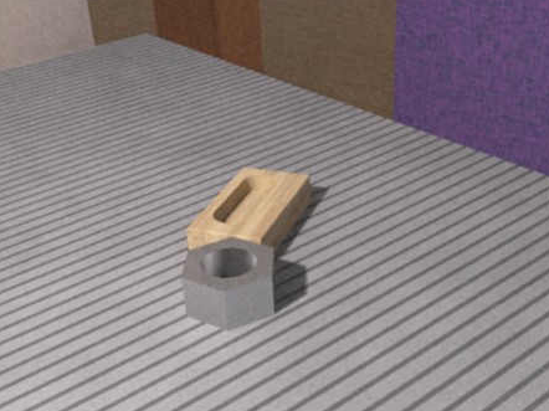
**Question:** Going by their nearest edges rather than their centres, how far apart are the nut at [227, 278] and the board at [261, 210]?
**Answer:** around 8 mm

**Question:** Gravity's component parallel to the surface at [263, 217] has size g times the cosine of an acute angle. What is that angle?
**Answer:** around 90°

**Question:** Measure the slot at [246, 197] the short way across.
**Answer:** around 19 mm

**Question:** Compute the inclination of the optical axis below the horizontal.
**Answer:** around 28°

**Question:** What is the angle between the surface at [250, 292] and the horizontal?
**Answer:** around 90°

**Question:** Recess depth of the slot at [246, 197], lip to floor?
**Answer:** around 9 mm

